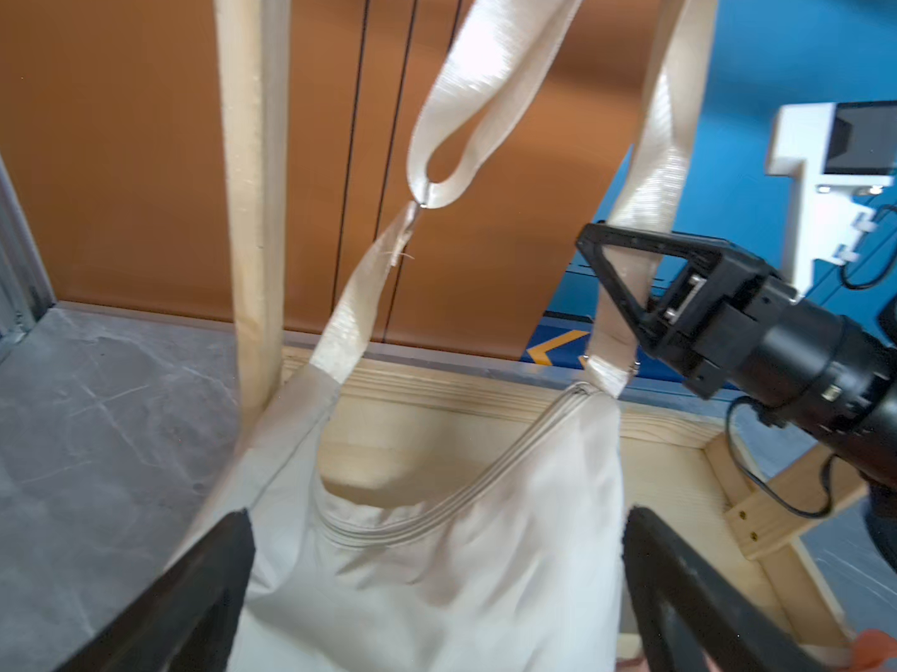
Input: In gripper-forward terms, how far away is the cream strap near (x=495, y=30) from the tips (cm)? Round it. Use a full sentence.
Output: The approach-axis offset between the TCP and the cream strap near (x=495, y=30) is 13 centimetres.
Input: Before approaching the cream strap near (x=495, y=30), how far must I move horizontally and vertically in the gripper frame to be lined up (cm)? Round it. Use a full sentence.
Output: The in-plane displacement from the gripper axis to the cream strap near (x=495, y=30) amounts to 2 centimetres to the right and 10 centimetres up.
